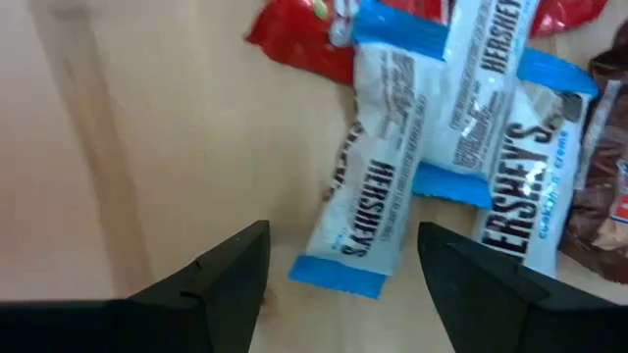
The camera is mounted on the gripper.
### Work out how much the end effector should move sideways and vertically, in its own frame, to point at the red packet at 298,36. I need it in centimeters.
left: 1.6 cm, up: 6.4 cm

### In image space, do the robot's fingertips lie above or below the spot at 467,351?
above

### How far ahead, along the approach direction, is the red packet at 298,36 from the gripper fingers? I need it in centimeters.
roughly 1.5 cm

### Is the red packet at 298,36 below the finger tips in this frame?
no

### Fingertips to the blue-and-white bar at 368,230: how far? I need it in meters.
roughly 0.012 m

